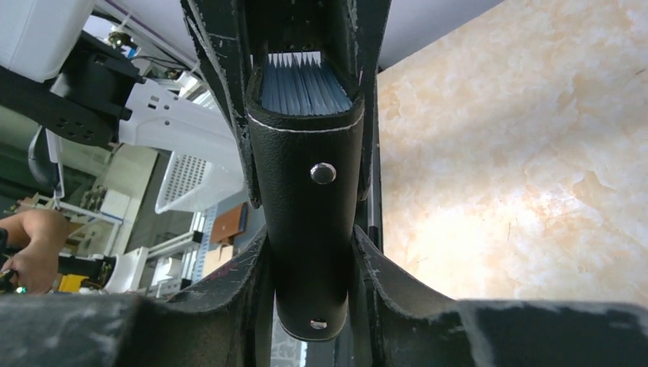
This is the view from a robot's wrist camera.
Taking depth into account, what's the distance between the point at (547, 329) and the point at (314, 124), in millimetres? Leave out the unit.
58
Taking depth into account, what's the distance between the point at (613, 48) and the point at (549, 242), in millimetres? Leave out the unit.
230
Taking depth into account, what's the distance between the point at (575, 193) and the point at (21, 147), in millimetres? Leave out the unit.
5274
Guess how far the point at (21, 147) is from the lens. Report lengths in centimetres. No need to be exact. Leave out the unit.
389
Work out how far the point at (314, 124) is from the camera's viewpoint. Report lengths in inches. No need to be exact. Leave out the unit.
3
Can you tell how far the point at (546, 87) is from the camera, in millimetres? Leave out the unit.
393
